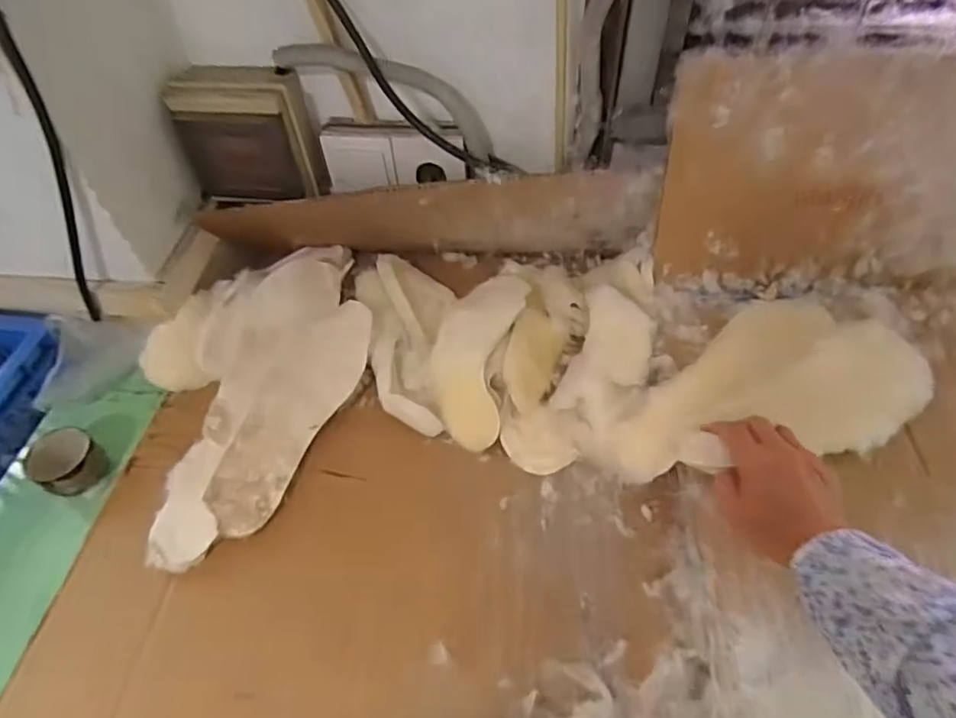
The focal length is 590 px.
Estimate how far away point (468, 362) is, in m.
0.633
